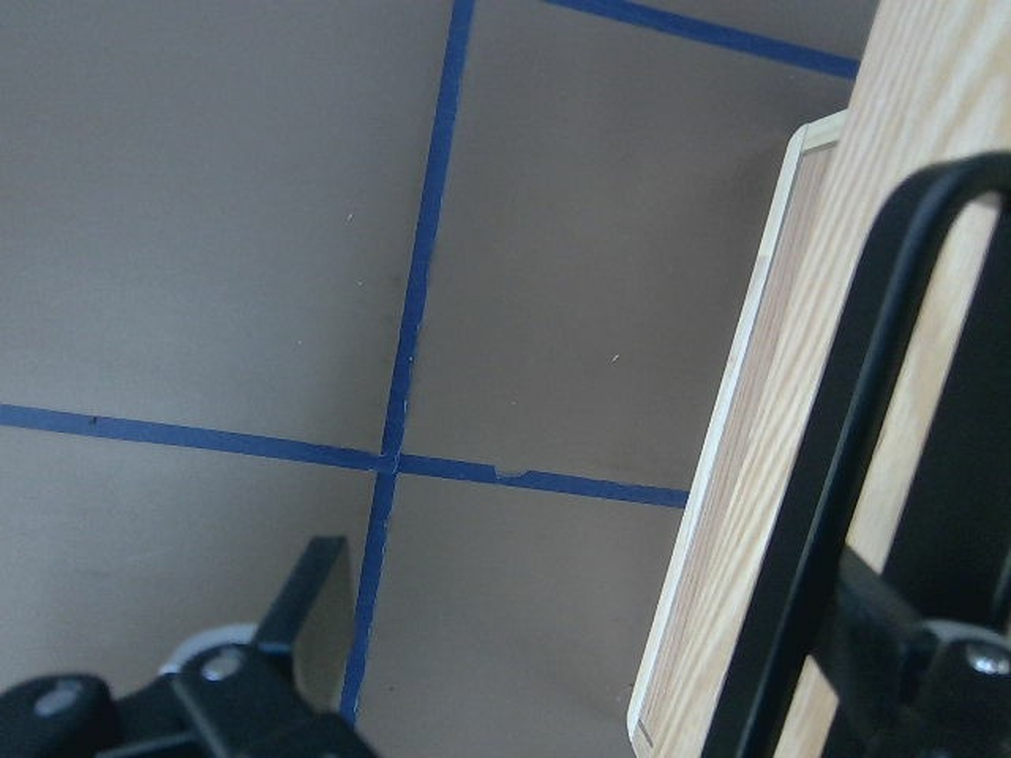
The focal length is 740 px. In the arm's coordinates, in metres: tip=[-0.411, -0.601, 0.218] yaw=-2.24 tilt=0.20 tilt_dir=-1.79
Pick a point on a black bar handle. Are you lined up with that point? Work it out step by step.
Black bar handle: at (838, 474)
Spot straight below the gripper: (475, 402)
Gap right in the image ≈ 0.037 m
Gap up in the image ≈ 0.026 m, after correcting for the viewing angle (in raw pixels, the point is below the landing spot)
Image right, in the arm's axes = (cos(yaw), sin(yaw)) = (cos(-2.24), sin(-2.24)) = (-0.620, -0.784)
Image up, in the arm's axes = (-sin(yaw), cos(yaw)) = (0.784, -0.620)
Move = gap right * image right + gap up * image up = 0.037 * (-0.620, -0.784) + 0.026 * (0.784, -0.620) = (-0.003, -0.045) m
Goal = tip + move = (-0.411, -0.601) + (-0.003, -0.045) = (-0.414, -0.646) m
Length of the move = sqrt((-0.003)^2 + (-0.045)^2) = 0.045 m
Lined up (within 0.02 m)? 0.045 >= 0.02, so no
